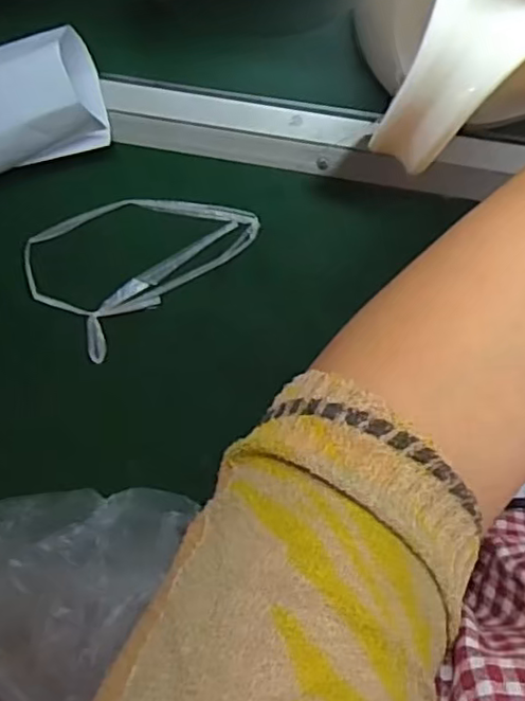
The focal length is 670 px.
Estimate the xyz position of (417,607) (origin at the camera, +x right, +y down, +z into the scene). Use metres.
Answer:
(0.050, 0.082, 0.220)

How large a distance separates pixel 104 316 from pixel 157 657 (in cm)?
32.4

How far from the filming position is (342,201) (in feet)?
1.551

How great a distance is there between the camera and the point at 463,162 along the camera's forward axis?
42.4 centimetres

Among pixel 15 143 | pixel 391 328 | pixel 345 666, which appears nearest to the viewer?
pixel 345 666

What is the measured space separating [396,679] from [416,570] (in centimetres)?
3.4

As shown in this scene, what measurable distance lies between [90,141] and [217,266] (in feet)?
0.388

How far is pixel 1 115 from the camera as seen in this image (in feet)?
1.339

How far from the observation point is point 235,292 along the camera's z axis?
0.491m

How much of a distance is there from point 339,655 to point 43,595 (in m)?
0.306

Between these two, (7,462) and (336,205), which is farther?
(7,462)

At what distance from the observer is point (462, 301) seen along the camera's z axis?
9.50 inches

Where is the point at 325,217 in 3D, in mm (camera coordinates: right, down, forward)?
(45, -96, 473)

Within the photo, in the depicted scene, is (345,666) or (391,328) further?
(391,328)

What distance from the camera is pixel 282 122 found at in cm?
43.5

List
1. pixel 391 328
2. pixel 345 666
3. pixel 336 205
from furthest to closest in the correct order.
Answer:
1. pixel 336 205
2. pixel 391 328
3. pixel 345 666

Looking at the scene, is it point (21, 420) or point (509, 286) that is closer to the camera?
point (509, 286)

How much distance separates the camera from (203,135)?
0.454 metres

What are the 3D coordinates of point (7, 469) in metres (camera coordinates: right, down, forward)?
(-0.232, 0.107, 0.648)

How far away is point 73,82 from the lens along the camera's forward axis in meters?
0.405

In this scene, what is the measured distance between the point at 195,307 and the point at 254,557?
0.308 meters

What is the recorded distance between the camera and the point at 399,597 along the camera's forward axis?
218mm

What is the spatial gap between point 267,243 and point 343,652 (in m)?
0.312
